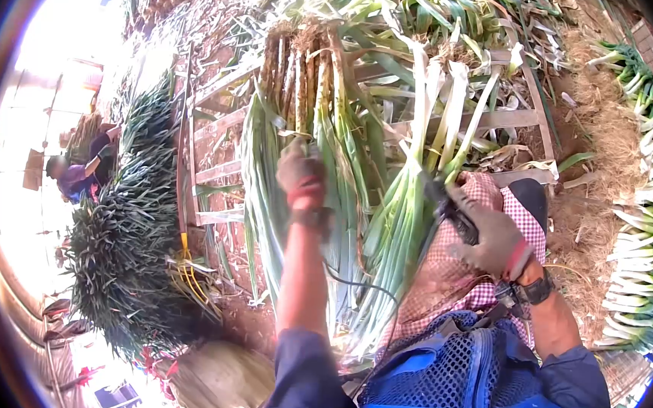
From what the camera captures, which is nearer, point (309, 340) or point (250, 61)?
point (309, 340)

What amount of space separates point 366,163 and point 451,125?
0.217m

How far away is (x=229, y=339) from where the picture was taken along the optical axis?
1.110m

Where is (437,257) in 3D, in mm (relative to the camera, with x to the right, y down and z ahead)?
(209, 103, 398)

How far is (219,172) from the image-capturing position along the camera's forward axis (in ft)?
2.380

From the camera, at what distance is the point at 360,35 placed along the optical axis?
0.503 m

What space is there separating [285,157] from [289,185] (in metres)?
0.057

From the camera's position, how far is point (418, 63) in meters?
0.440

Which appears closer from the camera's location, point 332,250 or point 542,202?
point 542,202

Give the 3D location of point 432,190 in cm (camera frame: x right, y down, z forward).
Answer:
(15.5, -1.9, 31.7)

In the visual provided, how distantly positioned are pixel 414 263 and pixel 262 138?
1.477ft

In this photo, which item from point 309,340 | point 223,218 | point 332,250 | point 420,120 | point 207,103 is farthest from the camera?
point 207,103

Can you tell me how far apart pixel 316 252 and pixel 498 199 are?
361mm

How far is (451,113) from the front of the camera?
0.437m

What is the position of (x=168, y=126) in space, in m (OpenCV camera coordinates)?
(-1.030, -0.489, 1.185)

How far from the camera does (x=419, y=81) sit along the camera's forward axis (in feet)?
1.456

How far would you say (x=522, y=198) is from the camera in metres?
0.324

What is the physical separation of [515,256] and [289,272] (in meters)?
0.328

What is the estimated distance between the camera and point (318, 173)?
1.322 feet

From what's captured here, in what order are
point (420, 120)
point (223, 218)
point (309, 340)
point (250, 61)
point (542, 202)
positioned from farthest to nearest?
point (250, 61) > point (223, 218) > point (420, 120) > point (542, 202) > point (309, 340)

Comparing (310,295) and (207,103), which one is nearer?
(310,295)

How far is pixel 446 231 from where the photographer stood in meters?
0.402

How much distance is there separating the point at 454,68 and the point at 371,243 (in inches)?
18.46
